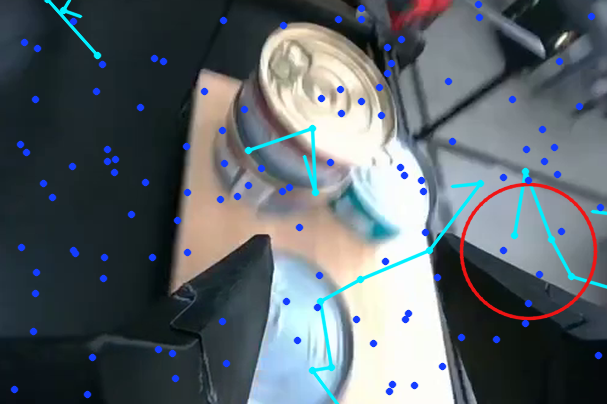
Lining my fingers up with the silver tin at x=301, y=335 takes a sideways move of 23 mm to the left.
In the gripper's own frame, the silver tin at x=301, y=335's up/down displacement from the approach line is 85 mm down.
